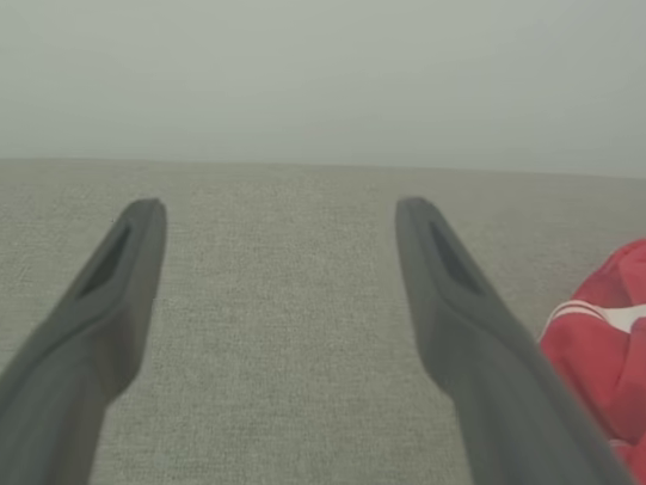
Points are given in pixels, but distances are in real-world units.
how far apart point (340, 32) and point (257, 30)
3.4 inches
In this picture, how far from the camera is point (412, 0)?
22.4 inches
Estimate the distance between the camera and point (340, 32).
23.0 inches
How far from the camera would you say point (640, 4) is?
23.2 inches
